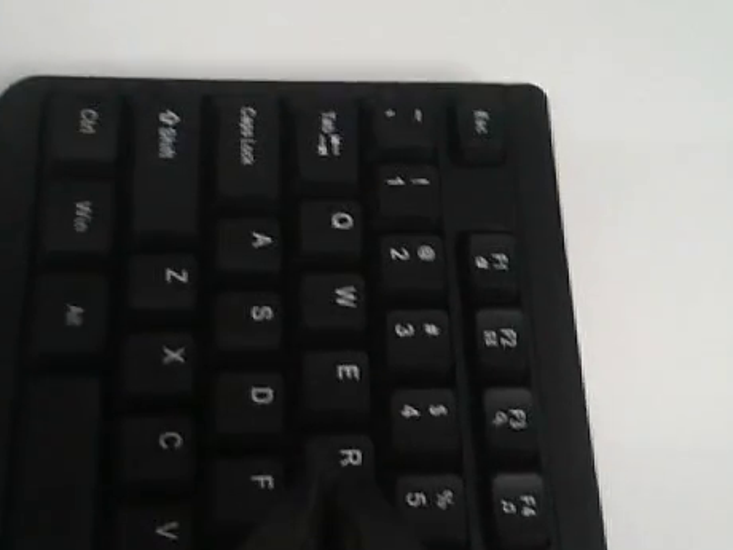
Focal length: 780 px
How wide is the key at (246, 120) from the gripper's point of view? (in centimetres) -> 1.5
How far apart are the keyboard at (225, 287) and the key at (246, 120) in real space, point to point? (in centimetres) -> 4.3
